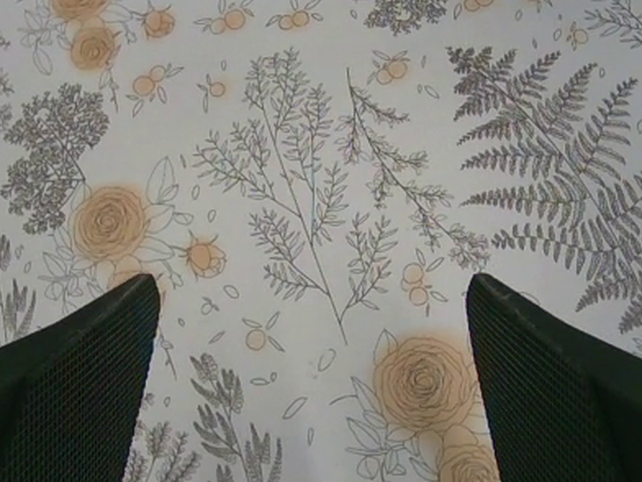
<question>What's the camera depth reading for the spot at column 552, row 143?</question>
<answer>298 mm</answer>
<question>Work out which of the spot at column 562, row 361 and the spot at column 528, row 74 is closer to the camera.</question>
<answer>the spot at column 562, row 361</answer>
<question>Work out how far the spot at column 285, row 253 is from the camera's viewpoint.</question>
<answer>304 mm</answer>
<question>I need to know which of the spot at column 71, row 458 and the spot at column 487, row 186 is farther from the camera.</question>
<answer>the spot at column 487, row 186</answer>
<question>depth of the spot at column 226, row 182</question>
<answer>318 mm</answer>
